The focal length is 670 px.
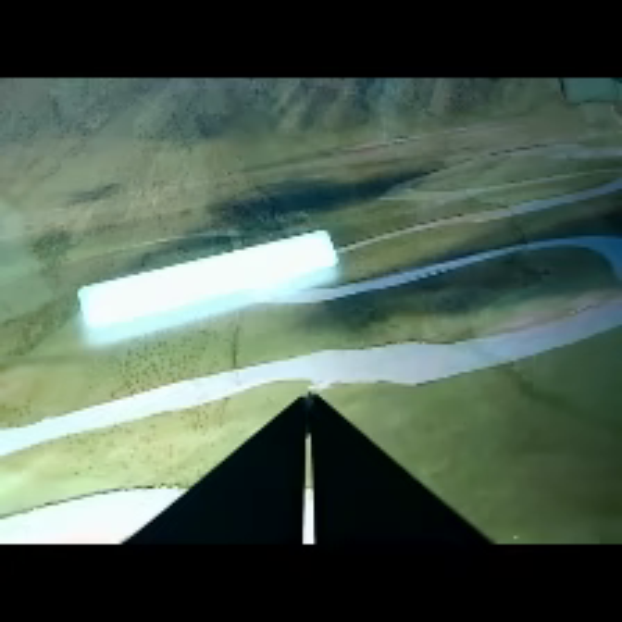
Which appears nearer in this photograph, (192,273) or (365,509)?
(365,509)

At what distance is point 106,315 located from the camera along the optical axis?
57.1cm

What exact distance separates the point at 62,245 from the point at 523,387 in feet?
1.502

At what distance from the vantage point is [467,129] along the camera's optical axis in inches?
29.49

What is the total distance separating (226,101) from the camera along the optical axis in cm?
67.0

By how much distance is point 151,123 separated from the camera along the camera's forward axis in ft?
2.096

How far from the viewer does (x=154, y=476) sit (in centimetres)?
54.3

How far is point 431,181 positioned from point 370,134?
82mm

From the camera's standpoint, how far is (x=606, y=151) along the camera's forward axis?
80.0cm

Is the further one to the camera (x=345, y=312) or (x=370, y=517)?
(x=345, y=312)

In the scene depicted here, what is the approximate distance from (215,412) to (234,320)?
8.5 centimetres

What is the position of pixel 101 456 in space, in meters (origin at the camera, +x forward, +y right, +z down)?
(0.536, -0.151, 0.109)

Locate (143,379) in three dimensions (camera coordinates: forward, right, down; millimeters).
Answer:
(565, -124, 49)

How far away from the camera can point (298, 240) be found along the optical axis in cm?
64.7

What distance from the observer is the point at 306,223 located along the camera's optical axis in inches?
25.80

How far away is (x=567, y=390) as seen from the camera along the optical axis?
2.208ft

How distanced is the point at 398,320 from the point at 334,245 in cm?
9.6

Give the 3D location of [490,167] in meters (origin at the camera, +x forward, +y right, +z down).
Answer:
(0.741, 0.222, -0.171)

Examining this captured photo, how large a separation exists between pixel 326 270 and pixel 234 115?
0.602 feet

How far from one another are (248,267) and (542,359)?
31.4 centimetres

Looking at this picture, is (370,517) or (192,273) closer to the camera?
(370,517)
